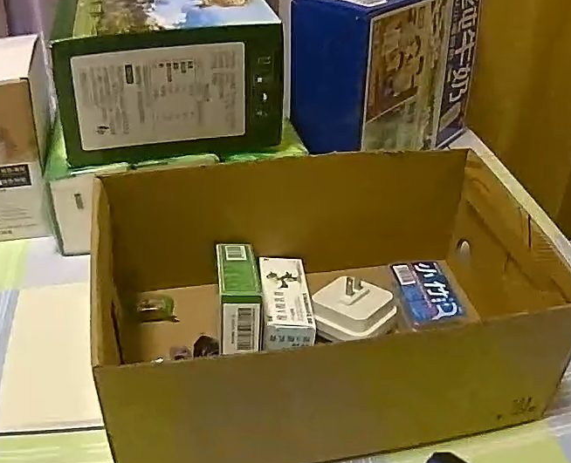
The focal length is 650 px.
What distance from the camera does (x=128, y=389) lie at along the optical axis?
35.7 cm

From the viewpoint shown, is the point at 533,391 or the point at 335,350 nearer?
the point at 335,350

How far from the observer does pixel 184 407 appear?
1.235 ft

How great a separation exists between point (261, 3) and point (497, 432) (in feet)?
1.409

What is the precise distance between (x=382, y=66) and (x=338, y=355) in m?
0.358

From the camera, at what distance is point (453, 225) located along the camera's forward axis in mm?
624

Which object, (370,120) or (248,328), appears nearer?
(248,328)

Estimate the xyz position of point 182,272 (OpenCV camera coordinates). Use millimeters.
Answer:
(-93, 36, 583)

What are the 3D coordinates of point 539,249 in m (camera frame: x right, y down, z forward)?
(0.196, 0.010, 0.478)

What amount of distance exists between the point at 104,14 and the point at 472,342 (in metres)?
0.419

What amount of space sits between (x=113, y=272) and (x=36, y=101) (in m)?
0.200

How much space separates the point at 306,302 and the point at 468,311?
0.172 m

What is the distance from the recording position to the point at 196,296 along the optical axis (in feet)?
1.924

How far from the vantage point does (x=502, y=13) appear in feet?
2.781

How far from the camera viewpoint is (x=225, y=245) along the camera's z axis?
0.566 metres

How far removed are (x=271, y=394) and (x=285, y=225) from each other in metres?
0.220

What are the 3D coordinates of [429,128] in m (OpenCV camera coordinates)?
(0.176, -0.127, 0.781)

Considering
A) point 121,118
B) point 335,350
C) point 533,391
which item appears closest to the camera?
point 335,350

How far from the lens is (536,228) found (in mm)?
483

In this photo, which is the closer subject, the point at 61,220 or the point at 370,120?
the point at 61,220

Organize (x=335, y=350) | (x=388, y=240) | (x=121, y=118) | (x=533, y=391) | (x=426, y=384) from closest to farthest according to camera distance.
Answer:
(x=335, y=350) < (x=426, y=384) < (x=533, y=391) < (x=121, y=118) < (x=388, y=240)

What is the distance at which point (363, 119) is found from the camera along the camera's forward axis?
645mm

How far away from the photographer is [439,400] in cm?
43.1
